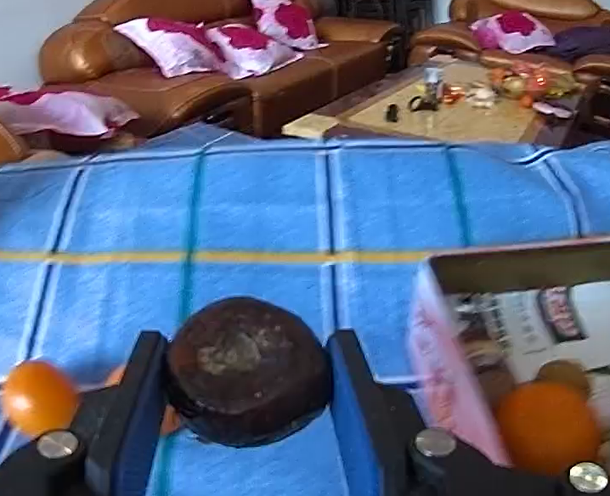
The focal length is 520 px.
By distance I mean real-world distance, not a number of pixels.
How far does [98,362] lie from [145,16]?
241.8 centimetres

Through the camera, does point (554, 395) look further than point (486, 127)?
No

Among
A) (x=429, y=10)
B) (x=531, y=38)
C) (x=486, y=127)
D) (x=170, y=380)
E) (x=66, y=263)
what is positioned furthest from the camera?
(x=429, y=10)

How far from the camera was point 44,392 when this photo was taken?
196mm

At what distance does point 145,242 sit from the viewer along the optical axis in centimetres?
28.0

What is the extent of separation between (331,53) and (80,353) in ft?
9.01

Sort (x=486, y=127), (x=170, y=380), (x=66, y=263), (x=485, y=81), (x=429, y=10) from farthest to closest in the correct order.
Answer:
1. (x=429, y=10)
2. (x=485, y=81)
3. (x=486, y=127)
4. (x=66, y=263)
5. (x=170, y=380)

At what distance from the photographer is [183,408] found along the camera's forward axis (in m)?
0.11

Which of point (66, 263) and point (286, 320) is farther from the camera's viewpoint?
point (66, 263)

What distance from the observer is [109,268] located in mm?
268

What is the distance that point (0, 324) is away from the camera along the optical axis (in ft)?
0.79

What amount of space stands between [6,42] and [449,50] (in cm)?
256.2

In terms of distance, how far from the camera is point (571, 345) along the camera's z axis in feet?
0.82

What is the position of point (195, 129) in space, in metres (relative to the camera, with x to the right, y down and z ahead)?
(-0.318, -0.347, 1.472)

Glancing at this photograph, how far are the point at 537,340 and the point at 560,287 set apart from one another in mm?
40

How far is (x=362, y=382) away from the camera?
10.3cm

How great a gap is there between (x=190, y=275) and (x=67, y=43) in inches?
88.30

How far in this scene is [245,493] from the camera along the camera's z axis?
186 millimetres

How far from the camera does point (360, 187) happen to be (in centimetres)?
30.5

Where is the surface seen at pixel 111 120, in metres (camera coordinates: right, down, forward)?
(-0.552, -0.366, 1.388)

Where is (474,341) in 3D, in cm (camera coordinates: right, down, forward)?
(7.4, 4.1, 21.5)

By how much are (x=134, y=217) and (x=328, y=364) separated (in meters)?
0.20

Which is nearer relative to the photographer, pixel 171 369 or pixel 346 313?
pixel 171 369
